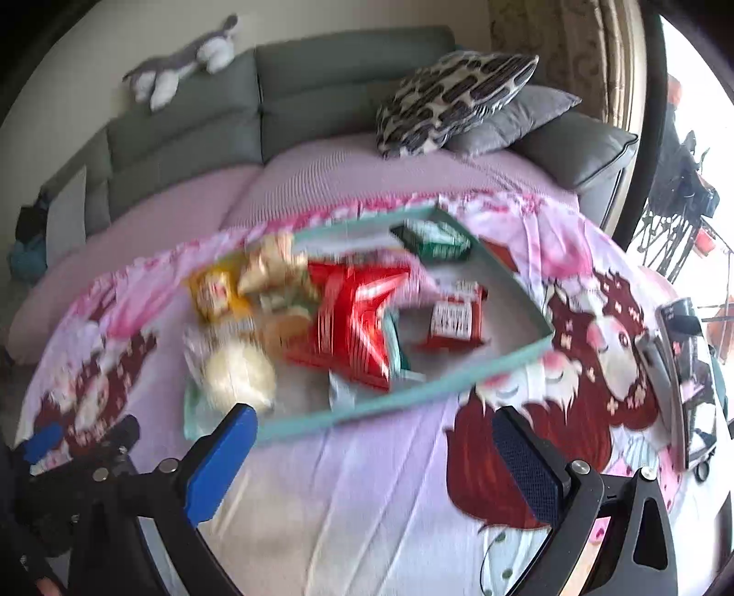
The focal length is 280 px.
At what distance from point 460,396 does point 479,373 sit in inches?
0.90

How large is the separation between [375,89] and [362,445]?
1.048 m

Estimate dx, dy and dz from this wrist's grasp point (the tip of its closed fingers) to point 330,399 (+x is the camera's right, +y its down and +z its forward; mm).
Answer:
(-29, 16, 61)

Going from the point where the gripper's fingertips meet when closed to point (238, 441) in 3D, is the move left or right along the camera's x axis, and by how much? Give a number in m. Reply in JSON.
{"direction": "left", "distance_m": 0.049}

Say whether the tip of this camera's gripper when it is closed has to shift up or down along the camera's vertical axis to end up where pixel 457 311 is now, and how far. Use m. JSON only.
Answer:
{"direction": "up", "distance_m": 0.046}

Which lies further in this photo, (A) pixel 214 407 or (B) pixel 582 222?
(B) pixel 582 222

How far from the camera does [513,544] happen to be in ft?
0.392

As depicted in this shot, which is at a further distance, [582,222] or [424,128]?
[424,128]

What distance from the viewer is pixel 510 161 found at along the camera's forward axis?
1.676 ft

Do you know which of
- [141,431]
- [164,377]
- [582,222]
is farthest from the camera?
[582,222]

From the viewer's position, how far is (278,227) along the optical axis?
1.256 ft

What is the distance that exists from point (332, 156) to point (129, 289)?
1.708 ft

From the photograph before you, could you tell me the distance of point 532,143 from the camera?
19.75 inches

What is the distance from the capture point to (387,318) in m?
0.208

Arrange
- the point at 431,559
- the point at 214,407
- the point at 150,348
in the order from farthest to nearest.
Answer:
the point at 150,348 → the point at 214,407 → the point at 431,559

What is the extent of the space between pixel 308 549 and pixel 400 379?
13.9 centimetres

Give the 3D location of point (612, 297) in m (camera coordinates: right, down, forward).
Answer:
(0.278, -0.030, 0.238)

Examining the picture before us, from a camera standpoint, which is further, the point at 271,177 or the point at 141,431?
the point at 271,177

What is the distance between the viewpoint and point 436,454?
17.0cm

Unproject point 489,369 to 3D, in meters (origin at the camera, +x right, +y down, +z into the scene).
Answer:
(0.083, 0.033, 0.186)

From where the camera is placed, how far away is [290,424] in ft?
0.565

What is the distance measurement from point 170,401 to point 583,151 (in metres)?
0.848

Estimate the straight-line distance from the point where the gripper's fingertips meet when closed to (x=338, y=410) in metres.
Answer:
0.060

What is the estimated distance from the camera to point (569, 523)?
4.1cm

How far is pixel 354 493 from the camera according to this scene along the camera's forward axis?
158 mm

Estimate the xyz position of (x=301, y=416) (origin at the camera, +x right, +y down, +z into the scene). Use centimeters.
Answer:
(-5.2, 6.9, 19.8)

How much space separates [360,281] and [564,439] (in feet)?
0.611
